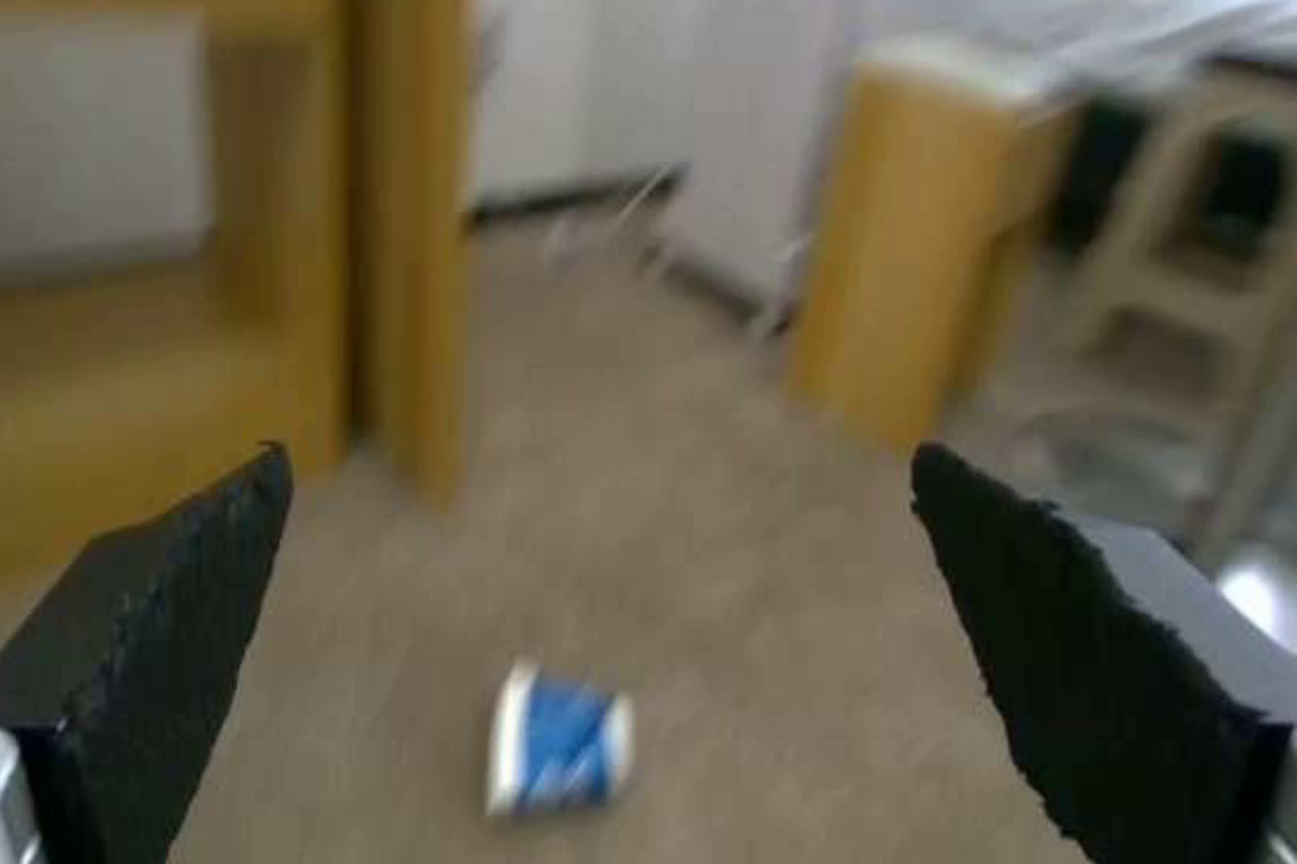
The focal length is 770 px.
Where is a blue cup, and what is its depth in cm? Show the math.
Position in the image: (561, 737)
Edges: (489, 739), (631, 745)
Size in pixels = sqrt((631 - 489)**2 + (745 - 739)**2) = 142 px
True size ~ 12.4 cm
Depth = focal length * true size / size in pixels = 770 * 12.4 / 142 = 67.2 cm
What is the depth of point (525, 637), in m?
0.806
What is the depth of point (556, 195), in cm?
180.5
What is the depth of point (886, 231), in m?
1.106
